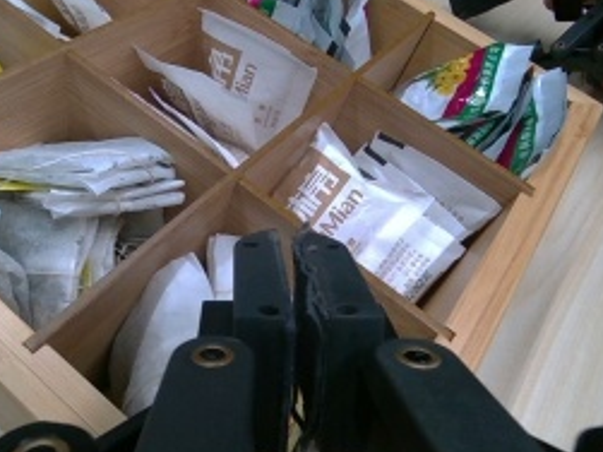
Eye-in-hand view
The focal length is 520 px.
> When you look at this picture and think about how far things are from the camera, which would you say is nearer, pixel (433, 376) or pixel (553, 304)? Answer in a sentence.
In the depth comparison of pixel (433, 376) and pixel (553, 304), the closer one is pixel (433, 376).
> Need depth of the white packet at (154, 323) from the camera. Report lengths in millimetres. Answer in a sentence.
The white packet at (154, 323) sits 127 mm from the camera.
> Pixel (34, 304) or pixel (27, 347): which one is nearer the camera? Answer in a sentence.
The nearer to the camera, of pixel (34, 304) and pixel (27, 347), is pixel (27, 347).
